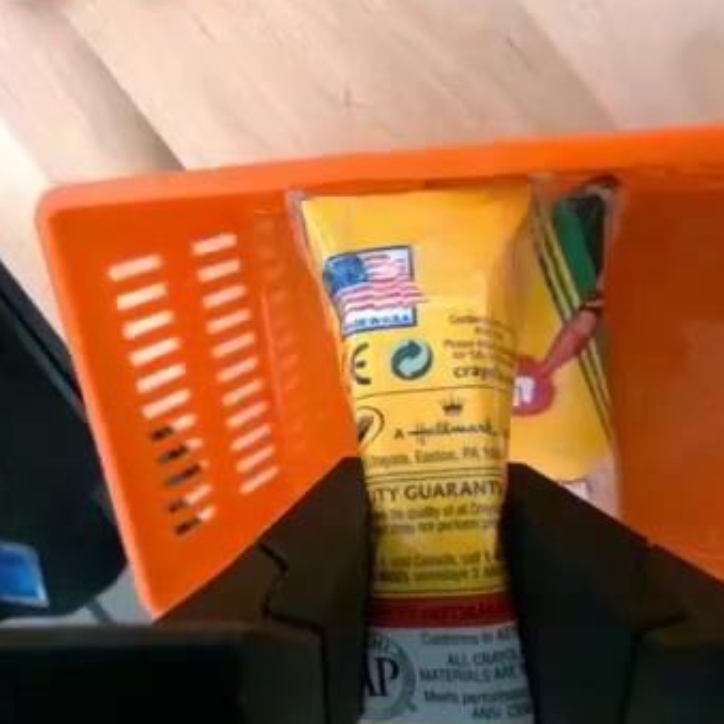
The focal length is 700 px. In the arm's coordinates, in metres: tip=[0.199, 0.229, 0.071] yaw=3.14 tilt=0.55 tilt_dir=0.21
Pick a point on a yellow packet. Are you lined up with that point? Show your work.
Yellow packet: at (432, 438)
Going straight down, the gripper lands at: (556, 332)
Offset right in the image ≈ 0.007 m (measured parallel to the ground, though from here the point appears left of the landing spot)
Offset up in the image ≈ 0.018 m (measured parallel to the ground, though from here the point appears below the landing spot)
Image right, in the arm's axes = (cos(yaw), sin(yaw)) = (cos(3.14), sin(3.14)) = (-1.000, 0.002)
Image up, in the arm's axes = (-sin(yaw), cos(yaw)) = (-0.002, -1.000)
Move = offset right × image right + offset up × image up = 0.007 × (-1.000, 0.002) + 0.018 × (-0.002, -1.000) = (-0.007, -0.018) m
Target = tip + move = (0.199, 0.229) + (-0.007, -0.018) = (0.192, 0.211) m
Distance to move = √((-0.007)² + (-0.018)²) = 0.019 m
Lined up (within 0.02 m)? 0.019 < 0.02, so yes
